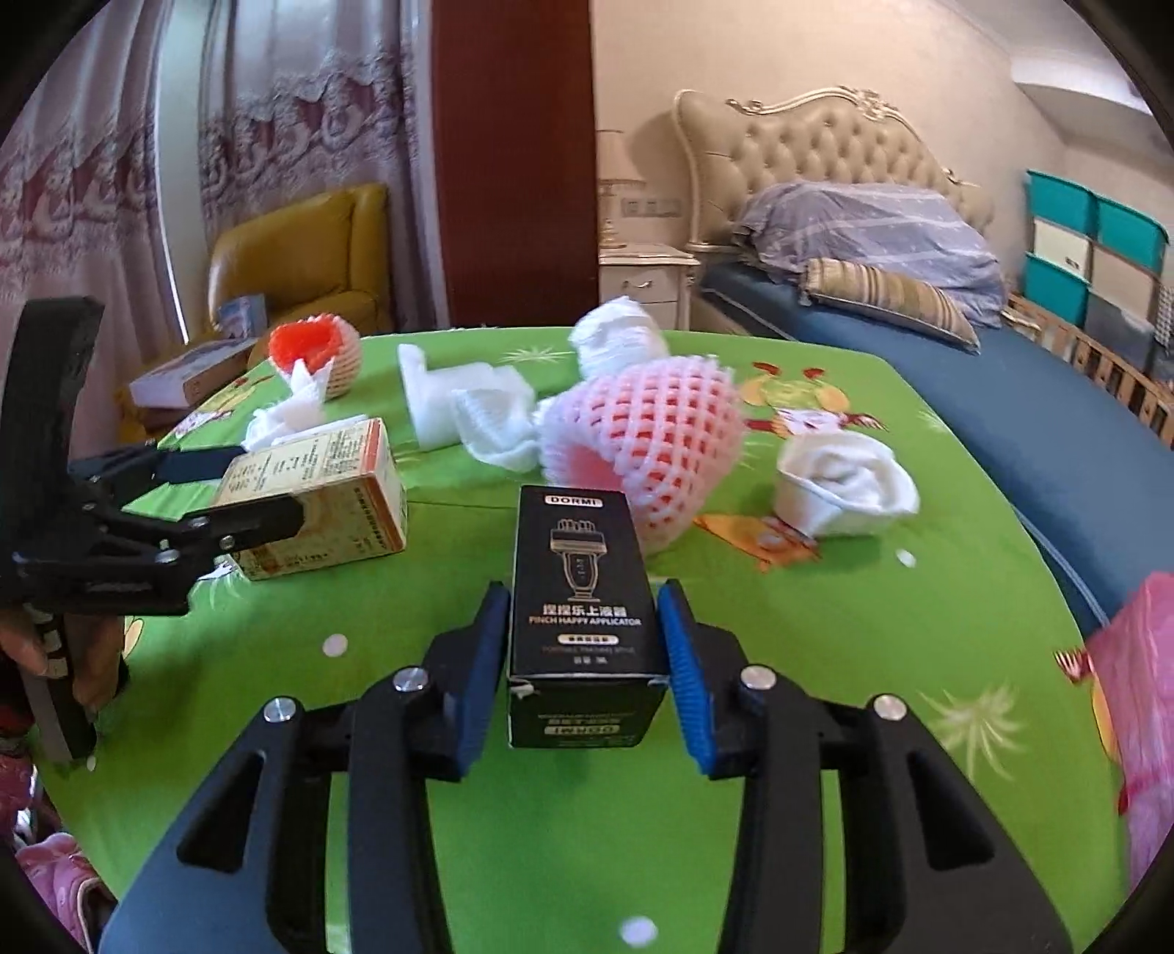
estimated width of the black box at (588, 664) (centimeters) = 3.7
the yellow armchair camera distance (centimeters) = 125.7
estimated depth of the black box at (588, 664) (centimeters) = 9.8
